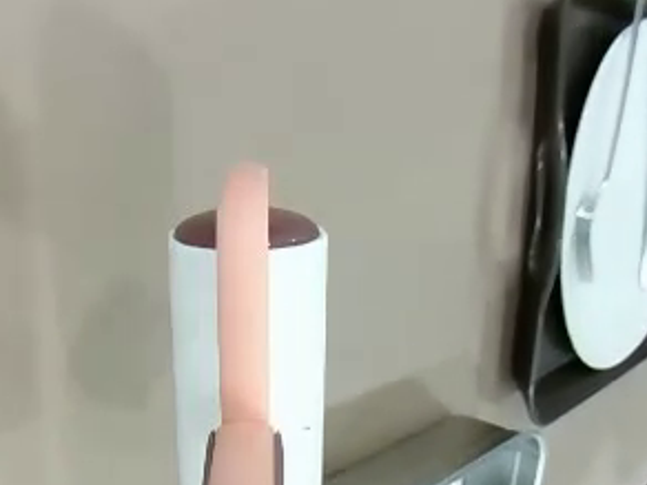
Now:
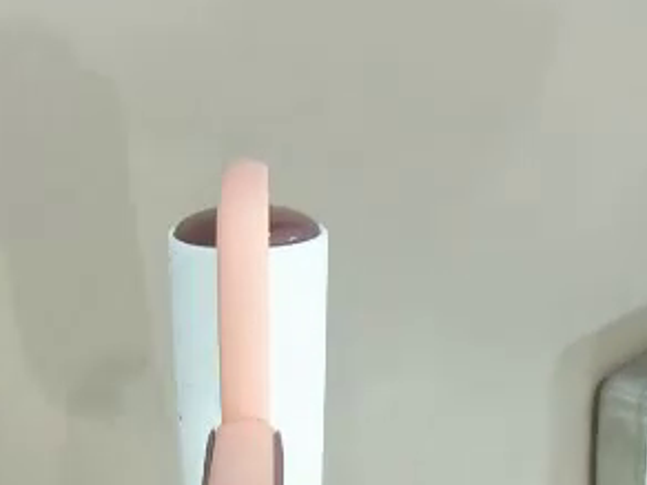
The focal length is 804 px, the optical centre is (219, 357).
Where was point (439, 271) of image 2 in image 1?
out of view
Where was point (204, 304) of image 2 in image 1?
moved
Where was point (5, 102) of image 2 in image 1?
out of view
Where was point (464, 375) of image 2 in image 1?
out of view
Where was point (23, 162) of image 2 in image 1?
out of view
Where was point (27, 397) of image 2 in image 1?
out of view
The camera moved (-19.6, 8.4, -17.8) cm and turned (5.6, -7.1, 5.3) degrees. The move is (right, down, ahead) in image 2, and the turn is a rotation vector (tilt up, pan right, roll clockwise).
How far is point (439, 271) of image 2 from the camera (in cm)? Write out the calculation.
Same point in image 1: out of view, so can't triangulate
Depth by eye: about 42.3 cm
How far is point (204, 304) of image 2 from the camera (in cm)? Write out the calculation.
Same point in image 1: it moved, so can't triangulate
Depth by eye: about 19.8 cm
